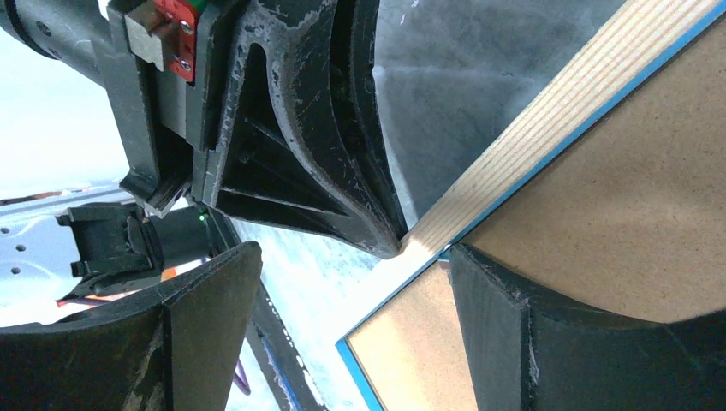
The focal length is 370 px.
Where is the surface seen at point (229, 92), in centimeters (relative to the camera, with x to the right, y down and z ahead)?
(-3.0, -2.4, 8.0)

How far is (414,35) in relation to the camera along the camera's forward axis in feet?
0.51

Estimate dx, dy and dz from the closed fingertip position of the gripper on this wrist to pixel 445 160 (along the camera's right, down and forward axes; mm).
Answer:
(38, -37, 11)

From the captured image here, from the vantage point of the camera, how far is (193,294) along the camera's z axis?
0.09m

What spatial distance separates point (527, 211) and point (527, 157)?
25mm

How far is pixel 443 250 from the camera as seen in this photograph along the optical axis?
0.503ft

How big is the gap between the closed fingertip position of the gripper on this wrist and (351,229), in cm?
0.9

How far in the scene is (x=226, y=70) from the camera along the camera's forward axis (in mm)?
76

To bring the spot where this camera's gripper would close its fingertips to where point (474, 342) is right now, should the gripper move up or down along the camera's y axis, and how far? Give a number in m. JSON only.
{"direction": "down", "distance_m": 0.025}

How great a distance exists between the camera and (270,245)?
0.34 m

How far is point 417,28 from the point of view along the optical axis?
0.507ft

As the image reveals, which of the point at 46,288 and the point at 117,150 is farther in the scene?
the point at 117,150

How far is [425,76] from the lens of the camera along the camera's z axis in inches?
6.18

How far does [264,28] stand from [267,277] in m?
0.32

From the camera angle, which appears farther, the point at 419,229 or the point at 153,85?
the point at 419,229

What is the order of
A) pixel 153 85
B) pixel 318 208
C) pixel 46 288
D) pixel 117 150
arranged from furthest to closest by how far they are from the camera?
pixel 117 150
pixel 46 288
pixel 318 208
pixel 153 85

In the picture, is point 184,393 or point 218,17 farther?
point 184,393

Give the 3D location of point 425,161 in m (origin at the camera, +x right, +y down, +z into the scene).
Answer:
(0.025, -0.019, 0.169)

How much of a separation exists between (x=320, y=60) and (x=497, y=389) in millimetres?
93

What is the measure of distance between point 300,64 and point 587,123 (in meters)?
0.08

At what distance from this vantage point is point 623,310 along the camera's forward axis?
0.11m

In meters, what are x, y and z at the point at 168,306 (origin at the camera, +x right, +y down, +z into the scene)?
(-0.045, 0.023, 0.083)

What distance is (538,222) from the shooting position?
0.13m

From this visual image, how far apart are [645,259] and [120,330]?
131 mm

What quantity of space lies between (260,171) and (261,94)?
0.04 meters

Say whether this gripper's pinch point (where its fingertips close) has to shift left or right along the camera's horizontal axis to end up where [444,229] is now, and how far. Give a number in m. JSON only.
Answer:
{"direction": "right", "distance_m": 0.035}

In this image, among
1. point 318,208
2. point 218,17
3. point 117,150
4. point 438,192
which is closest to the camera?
point 218,17
